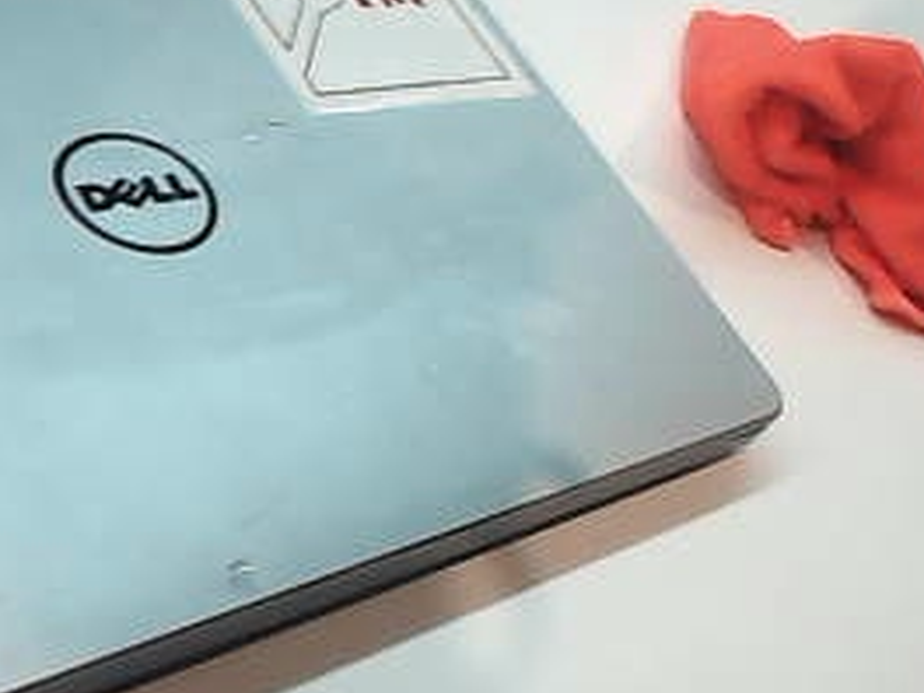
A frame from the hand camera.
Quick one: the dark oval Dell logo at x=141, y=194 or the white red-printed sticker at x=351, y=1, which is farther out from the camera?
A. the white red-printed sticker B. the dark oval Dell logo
A
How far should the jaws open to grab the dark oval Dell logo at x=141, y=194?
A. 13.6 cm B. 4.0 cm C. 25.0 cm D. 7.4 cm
B
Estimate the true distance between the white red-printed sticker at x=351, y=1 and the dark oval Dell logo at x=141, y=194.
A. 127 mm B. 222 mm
A
